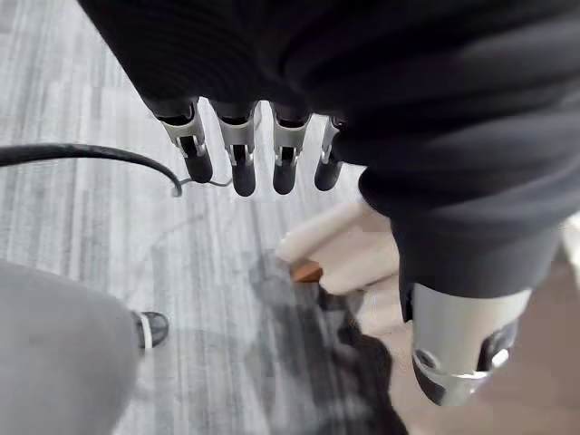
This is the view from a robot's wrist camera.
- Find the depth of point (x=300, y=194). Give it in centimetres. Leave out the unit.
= 75.0
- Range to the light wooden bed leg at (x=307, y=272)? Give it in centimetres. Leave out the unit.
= 63.8
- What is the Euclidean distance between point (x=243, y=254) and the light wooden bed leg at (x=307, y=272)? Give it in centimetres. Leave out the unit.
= 15.6
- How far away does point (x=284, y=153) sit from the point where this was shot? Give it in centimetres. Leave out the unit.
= 15.9
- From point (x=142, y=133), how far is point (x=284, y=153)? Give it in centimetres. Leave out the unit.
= 63.4
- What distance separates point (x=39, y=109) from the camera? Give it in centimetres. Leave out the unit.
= 58.6
